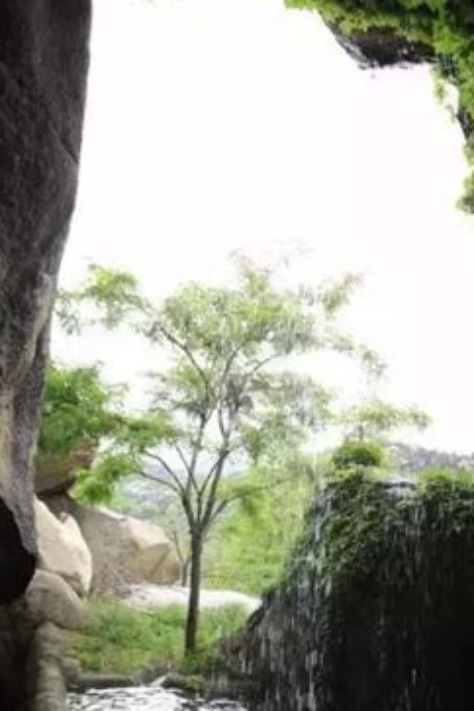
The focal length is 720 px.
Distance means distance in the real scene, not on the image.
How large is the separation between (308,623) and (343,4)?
6998mm

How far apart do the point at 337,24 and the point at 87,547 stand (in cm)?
1261

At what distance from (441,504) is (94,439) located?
731 centimetres

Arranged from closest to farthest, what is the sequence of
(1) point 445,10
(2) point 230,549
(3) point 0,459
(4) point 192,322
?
(3) point 0,459 → (1) point 445,10 → (4) point 192,322 → (2) point 230,549

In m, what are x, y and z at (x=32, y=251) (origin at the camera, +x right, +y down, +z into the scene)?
(-1.30, -0.64, 4.96)

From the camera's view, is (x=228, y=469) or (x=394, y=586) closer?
(x=394, y=586)

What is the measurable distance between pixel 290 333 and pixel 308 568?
486 cm

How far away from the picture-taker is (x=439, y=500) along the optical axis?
321 inches

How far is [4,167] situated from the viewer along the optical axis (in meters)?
4.59

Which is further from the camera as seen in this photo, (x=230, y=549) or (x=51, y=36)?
(x=230, y=549)

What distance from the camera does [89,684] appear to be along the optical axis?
10.6 metres

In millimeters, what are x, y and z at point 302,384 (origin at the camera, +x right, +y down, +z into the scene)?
(1204, 564, 12937)

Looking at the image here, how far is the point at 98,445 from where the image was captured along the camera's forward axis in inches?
579

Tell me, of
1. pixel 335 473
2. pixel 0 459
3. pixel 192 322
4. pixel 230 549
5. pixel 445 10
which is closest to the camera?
pixel 0 459

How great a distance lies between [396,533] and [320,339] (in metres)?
5.49

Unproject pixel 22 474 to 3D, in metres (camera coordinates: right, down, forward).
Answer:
(-1.53, 0.88, 5.32)

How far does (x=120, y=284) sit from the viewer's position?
515 inches

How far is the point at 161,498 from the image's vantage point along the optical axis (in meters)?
22.4

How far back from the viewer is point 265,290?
13278 mm

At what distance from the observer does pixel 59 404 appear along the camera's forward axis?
1307 centimetres

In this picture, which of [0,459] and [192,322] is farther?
[192,322]

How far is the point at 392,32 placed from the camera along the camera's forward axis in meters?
9.50

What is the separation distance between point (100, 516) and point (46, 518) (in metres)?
5.01
